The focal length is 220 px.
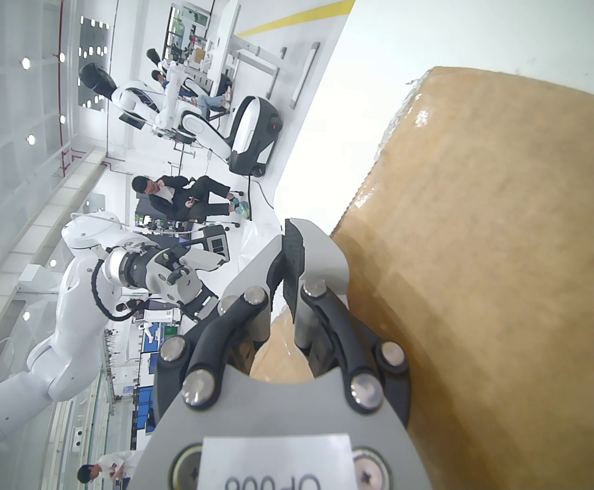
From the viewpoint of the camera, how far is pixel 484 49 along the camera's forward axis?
0.601ft

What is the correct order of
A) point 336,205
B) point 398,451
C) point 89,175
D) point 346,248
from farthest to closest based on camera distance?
point 89,175 > point 336,205 > point 346,248 > point 398,451

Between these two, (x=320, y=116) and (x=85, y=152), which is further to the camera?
(x=85, y=152)

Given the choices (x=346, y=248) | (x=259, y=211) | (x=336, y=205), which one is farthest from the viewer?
(x=259, y=211)

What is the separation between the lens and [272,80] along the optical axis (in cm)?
217.1

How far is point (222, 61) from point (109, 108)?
6.136 meters

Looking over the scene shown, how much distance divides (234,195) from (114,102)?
1.223 m

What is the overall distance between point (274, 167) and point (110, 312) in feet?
5.820

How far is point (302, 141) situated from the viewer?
1.497ft

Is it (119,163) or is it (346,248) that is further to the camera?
(119,163)

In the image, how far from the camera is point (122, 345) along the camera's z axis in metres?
4.864

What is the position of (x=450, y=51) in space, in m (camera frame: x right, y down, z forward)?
(0.168, -0.191, 0.212)

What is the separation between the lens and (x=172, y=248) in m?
0.278

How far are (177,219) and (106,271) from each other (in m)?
2.270

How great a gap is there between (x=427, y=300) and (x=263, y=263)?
0.068 meters

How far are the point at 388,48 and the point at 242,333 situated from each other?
388 mm

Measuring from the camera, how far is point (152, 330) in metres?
4.779

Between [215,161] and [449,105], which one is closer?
[449,105]

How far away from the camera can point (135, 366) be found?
16.076ft

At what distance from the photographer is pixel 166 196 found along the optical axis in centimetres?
228.9

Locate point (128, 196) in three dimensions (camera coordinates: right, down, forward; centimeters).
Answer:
(-455.1, -104.2, 604.6)

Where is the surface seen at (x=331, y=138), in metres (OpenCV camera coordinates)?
(0.068, -0.162, 0.372)

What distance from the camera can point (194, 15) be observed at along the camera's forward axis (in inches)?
179.35
